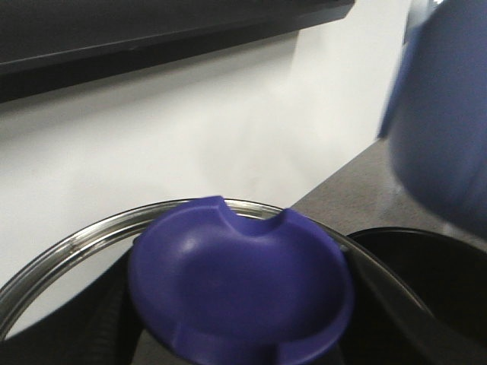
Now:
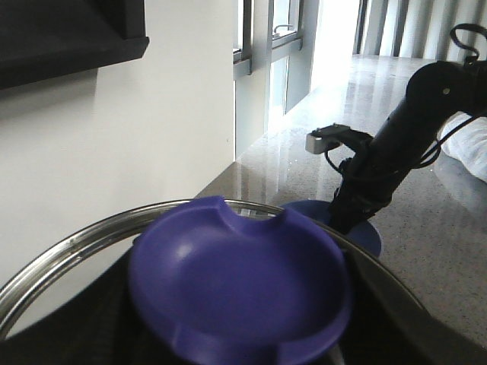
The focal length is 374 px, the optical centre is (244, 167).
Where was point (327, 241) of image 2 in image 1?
on the gripper
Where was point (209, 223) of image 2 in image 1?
moved
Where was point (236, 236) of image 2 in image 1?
moved
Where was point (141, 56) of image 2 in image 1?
[344, 16]
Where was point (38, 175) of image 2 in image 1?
[248, 120]
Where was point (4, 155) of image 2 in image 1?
[231, 100]
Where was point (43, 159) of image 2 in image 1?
[253, 107]
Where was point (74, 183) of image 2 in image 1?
[269, 131]
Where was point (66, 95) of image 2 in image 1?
[274, 53]
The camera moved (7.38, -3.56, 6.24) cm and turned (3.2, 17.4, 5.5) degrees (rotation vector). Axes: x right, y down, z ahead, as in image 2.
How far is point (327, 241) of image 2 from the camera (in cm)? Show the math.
Match in image 1: it moves with the camera, so can't triangulate
Depth by eye ≈ 10.0 cm
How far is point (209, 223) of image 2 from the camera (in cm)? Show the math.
Match in image 1: it moved, so can't triangulate
Depth by eye ≈ 10.4 cm
